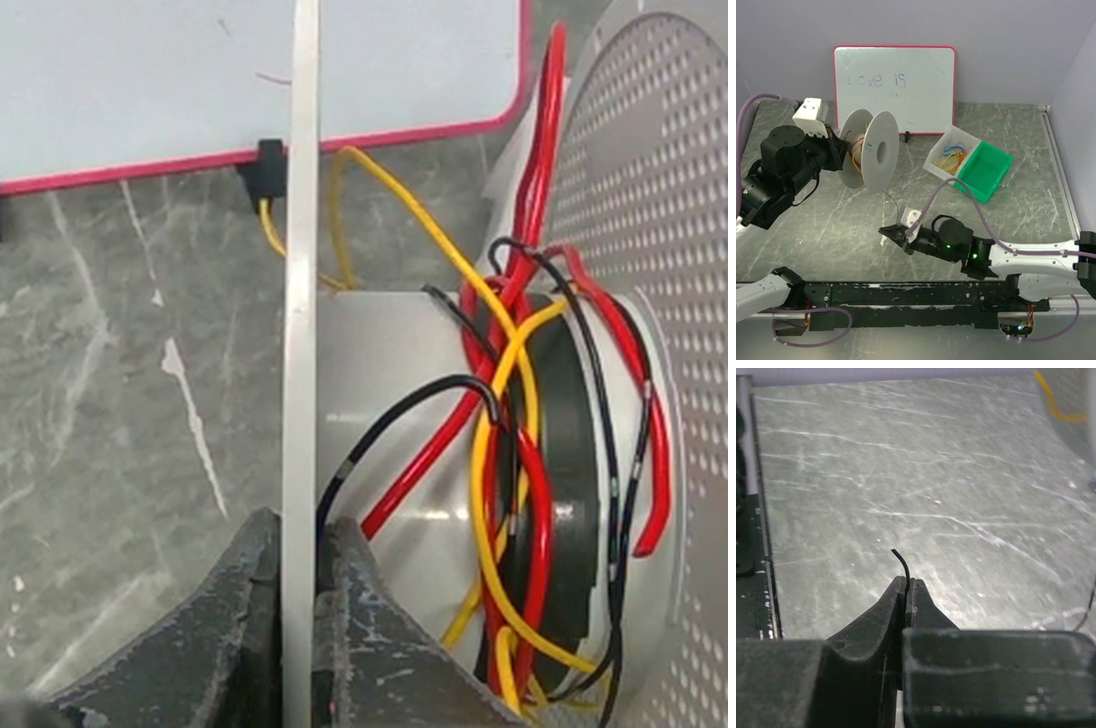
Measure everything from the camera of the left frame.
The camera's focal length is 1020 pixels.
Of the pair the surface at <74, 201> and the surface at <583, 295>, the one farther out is the surface at <74, 201>.
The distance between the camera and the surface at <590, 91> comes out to 206 mm.
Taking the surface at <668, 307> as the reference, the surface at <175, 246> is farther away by 394 mm.
